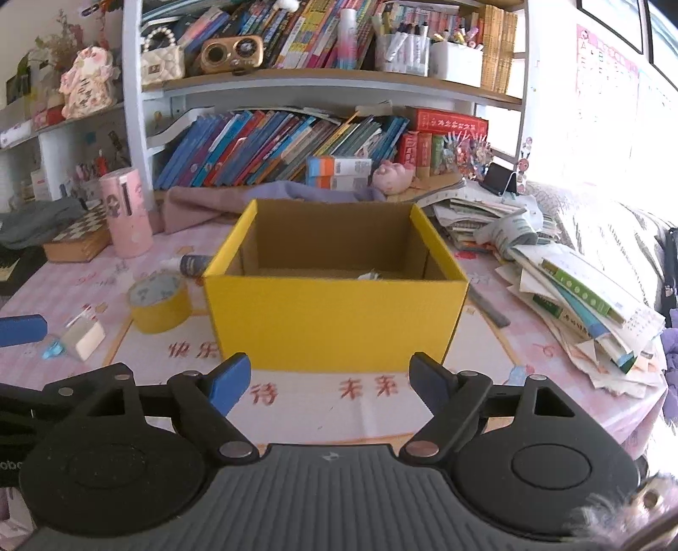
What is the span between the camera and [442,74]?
0.554m

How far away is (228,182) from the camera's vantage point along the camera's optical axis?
2.465 ft

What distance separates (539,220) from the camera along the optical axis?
0.531m

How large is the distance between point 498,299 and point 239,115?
2.238 ft

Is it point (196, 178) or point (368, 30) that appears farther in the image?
point (196, 178)

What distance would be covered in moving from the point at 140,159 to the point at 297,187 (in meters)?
0.393

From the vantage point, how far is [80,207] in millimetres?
631

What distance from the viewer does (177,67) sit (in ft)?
1.731

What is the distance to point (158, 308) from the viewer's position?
0.351 m

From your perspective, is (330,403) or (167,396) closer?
(167,396)

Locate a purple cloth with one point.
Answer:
(270, 195)

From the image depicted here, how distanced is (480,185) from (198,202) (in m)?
0.658

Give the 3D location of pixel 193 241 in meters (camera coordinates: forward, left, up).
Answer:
(0.586, 0.268, 0.082)

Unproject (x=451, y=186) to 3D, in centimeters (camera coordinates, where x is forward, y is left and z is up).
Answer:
(61.0, -25.8, 20.3)

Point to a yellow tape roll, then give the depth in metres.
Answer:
(158, 305), 0.350 metres

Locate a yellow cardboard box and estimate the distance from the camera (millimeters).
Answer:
(334, 322), 288 millimeters

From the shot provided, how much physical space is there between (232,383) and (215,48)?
71.1 cm

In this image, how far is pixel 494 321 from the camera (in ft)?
1.319

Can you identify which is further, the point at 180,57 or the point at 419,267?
the point at 180,57

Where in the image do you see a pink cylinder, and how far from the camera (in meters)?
(124, 218), 0.484 meters

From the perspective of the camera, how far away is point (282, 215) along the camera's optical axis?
45.1 centimetres

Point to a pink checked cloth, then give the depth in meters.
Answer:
[348,420], 0.280 meters
